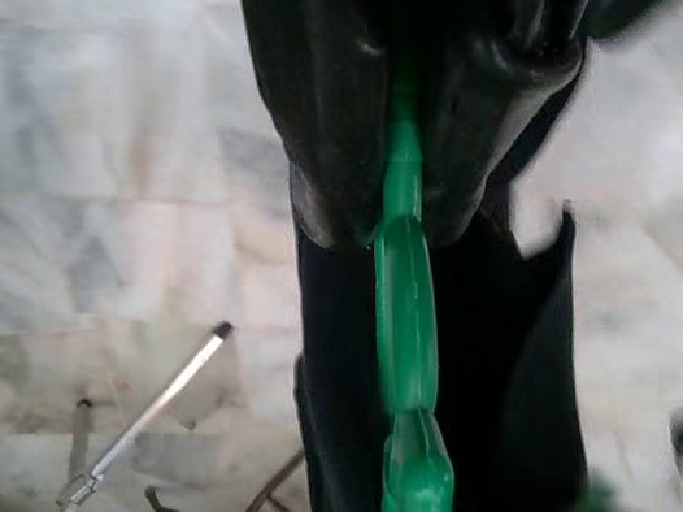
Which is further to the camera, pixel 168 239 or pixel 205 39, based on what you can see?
pixel 168 239

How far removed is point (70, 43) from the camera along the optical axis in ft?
2.719

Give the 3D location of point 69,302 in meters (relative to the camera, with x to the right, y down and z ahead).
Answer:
(-0.530, 0.091, 1.031)

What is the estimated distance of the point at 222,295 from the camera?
0.978m

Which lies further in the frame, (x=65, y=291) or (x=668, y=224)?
(x=65, y=291)

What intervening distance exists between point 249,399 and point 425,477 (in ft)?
3.600

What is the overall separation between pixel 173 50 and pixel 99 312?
53.0 cm

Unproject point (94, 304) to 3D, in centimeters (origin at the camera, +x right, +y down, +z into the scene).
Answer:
(-48.1, 9.5, 102.7)

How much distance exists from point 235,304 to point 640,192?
72.2cm

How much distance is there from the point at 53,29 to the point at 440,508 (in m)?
0.968

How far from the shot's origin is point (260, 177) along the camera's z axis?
0.861m

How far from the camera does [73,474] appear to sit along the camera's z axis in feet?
2.994

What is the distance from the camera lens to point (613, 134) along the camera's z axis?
2.465 feet

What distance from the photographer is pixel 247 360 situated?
104.8 cm

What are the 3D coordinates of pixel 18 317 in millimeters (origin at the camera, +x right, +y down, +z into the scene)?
(-651, 125, 1069)

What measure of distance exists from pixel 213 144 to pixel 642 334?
0.816 m

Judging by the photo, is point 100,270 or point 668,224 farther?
point 100,270

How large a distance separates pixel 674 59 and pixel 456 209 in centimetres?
79.3

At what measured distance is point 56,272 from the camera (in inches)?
39.34

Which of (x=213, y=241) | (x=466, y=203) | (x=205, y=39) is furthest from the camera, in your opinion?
(x=213, y=241)

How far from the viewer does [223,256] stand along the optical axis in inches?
36.88

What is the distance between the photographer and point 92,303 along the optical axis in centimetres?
102.5

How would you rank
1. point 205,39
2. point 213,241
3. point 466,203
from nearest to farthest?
1. point 466,203
2. point 205,39
3. point 213,241
